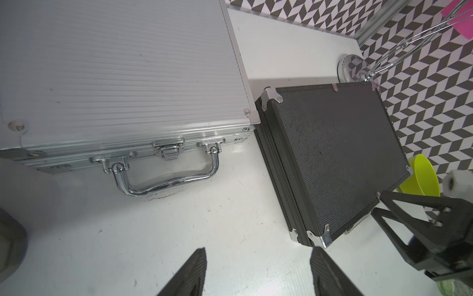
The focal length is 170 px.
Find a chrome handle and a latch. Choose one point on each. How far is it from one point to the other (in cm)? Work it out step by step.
Chrome handle: at (119, 169), depth ≈ 15.9 cm
Latch: at (168, 148), depth ≈ 17.5 cm
Gap in the image plane ≈ 4.4 cm
Depth gap = 17.5 - 15.9 = 1.6 cm
Distance = √(gap in the image plane² + depth gap²) = √(4.4² + 1.6²) = 4.7 cm
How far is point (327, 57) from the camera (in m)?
0.456
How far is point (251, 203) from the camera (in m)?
0.235
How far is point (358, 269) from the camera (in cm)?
29.0
